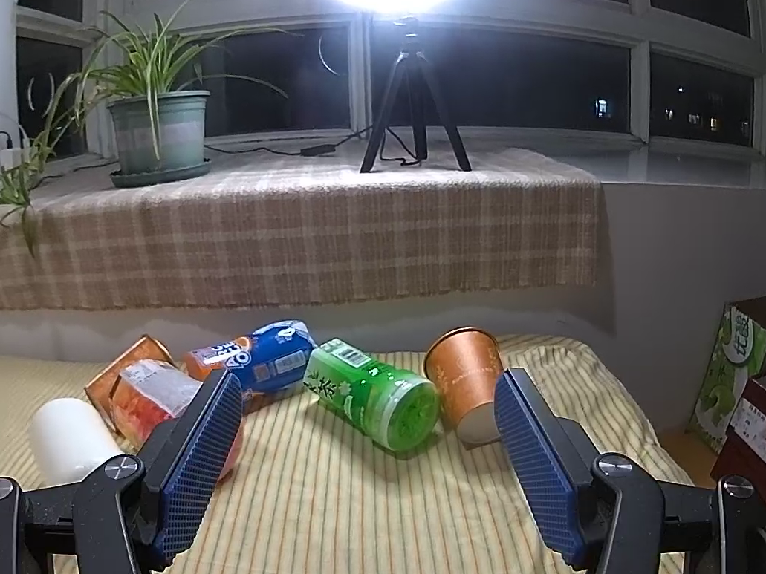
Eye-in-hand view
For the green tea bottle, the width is 2.3 in.
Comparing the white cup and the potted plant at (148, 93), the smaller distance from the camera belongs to the white cup.
